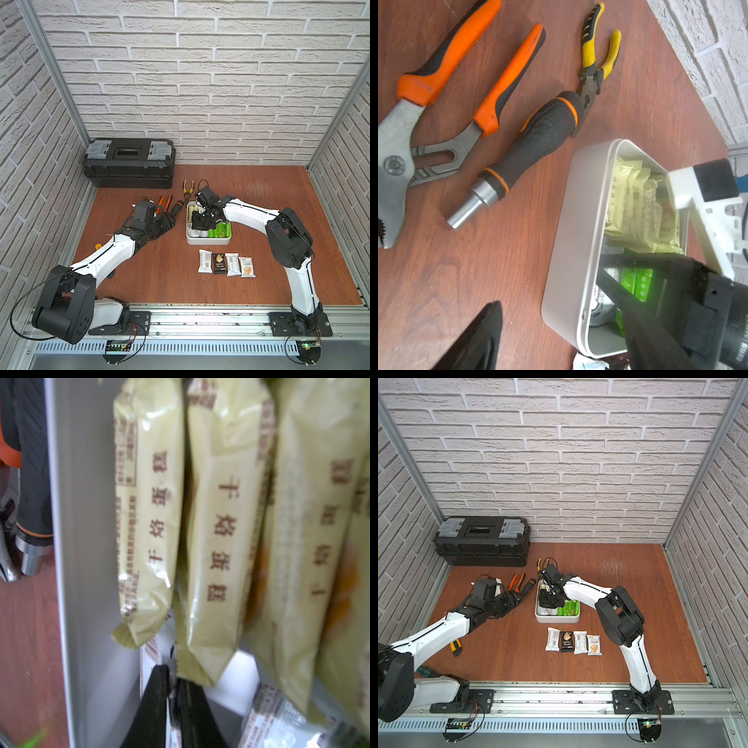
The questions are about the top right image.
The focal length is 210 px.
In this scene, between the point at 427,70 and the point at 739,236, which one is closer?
the point at 427,70

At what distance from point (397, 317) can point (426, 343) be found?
2.7 centimetres

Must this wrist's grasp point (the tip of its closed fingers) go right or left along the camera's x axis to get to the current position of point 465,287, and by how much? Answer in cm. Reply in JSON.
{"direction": "left", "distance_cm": 7.6}

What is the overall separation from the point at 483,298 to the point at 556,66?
219mm

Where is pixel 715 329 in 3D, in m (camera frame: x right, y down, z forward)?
(0.101, 0.090, 0.134)

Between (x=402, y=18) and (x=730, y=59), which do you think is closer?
(x=402, y=18)

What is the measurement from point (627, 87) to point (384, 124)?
0.29 meters

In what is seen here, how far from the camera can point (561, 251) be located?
20.1cm

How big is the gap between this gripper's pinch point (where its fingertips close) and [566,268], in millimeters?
99

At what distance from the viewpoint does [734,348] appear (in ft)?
0.45

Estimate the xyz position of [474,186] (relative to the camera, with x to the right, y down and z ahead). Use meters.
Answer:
(-0.063, 0.001, 0.148)

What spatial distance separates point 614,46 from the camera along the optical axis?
272 mm

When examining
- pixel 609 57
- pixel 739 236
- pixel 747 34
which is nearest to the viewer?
pixel 739 236

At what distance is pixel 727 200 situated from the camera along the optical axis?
0.544 feet

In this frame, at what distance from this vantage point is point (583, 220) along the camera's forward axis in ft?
0.63

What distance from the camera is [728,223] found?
160 millimetres

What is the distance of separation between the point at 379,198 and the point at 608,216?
170mm

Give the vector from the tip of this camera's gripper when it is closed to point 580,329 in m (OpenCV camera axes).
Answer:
(0.013, 0.056, 0.068)

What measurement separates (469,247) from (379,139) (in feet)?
0.28

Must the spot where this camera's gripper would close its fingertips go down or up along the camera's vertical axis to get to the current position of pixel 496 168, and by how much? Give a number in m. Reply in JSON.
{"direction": "up", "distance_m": 0.064}

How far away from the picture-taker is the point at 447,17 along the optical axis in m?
0.16

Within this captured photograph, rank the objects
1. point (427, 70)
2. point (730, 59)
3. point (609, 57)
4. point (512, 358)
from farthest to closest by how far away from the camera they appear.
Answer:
point (730, 59) → point (609, 57) → point (512, 358) → point (427, 70)

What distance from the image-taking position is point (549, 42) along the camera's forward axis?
0.22 meters

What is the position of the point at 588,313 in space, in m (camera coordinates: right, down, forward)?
(0.020, 0.096, 0.162)

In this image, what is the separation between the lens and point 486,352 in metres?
0.08

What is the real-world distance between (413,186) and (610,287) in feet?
0.58

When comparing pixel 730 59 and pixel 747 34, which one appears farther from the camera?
pixel 730 59
